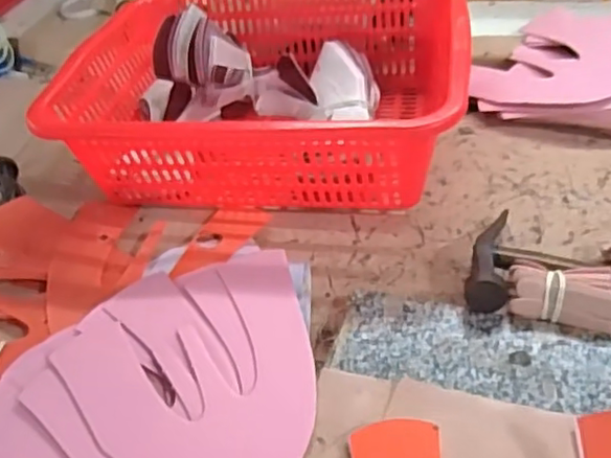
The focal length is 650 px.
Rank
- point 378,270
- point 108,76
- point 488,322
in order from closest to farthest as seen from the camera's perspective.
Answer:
point 488,322
point 378,270
point 108,76

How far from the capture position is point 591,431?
39.6cm

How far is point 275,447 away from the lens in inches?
17.98

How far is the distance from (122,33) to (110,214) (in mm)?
234

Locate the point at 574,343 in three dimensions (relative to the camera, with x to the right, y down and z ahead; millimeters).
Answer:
(208, 88, 498)

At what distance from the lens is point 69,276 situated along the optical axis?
0.615 meters

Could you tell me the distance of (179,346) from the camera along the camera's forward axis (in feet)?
1.726

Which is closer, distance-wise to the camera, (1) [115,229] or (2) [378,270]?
(2) [378,270]

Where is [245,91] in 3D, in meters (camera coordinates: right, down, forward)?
(-0.071, -0.164, 0.760)

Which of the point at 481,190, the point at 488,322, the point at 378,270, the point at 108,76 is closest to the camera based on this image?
the point at 488,322

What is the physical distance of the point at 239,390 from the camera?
0.492 meters

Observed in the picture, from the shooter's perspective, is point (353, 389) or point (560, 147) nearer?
point (353, 389)

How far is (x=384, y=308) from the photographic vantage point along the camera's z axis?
1.785 ft

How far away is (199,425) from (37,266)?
26.4 centimetres

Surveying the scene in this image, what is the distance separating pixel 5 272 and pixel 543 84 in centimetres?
60.4

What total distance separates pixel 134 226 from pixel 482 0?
24.10 inches

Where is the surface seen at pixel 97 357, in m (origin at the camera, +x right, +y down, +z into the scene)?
(-0.166, 0.102, 0.527)

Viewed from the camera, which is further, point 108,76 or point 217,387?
point 108,76

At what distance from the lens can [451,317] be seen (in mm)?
531

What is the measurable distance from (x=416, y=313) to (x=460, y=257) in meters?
0.093

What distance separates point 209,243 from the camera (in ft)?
2.040

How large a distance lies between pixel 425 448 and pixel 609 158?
0.404 m

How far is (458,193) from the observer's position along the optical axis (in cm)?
66.6
